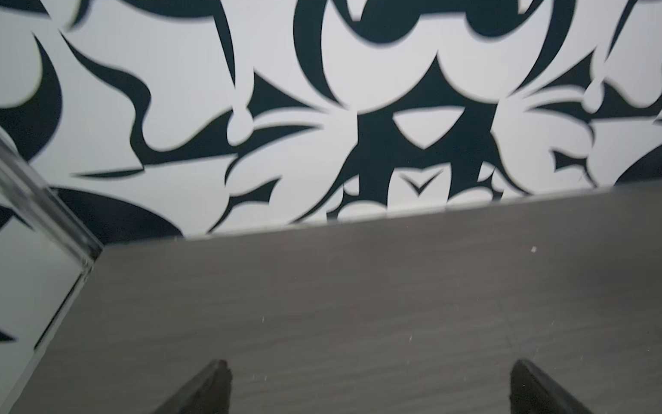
Say which is more distant from the camera: point [312, 159] or point [457, 318]. Point [312, 159], it's more distant.
So how far away from us is point [98, 215] in this picture? Report lengths in centimetres. Round it. Somewhere near 54 cm.
farther from camera: point [546, 159] than point [601, 99]? Yes or no? Yes.
Give me the depth of point [463, 162]. Report lengths in centimetres. Round it. Point [463, 162] sits about 51 cm away.
Point [548, 220] is how far from the camera? Report lengths in centimetres. Round it. Depth: 48 cm.
